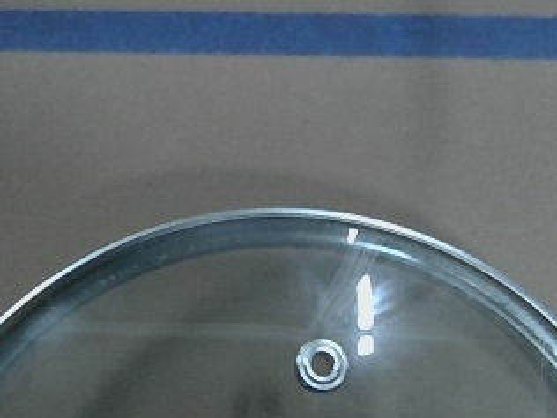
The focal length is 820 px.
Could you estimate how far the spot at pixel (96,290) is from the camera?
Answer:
The spot at pixel (96,290) sits about 0.191 m away.
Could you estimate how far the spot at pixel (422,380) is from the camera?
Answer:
The spot at pixel (422,380) sits about 0.191 m away.
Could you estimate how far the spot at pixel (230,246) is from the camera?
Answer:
The spot at pixel (230,246) sits about 0.192 m away.
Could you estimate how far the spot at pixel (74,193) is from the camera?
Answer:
The spot at pixel (74,193) sits about 0.192 m away.
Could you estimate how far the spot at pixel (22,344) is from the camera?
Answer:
The spot at pixel (22,344) sits about 0.191 m away.
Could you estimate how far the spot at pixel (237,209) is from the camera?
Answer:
The spot at pixel (237,209) sits about 0.191 m away.
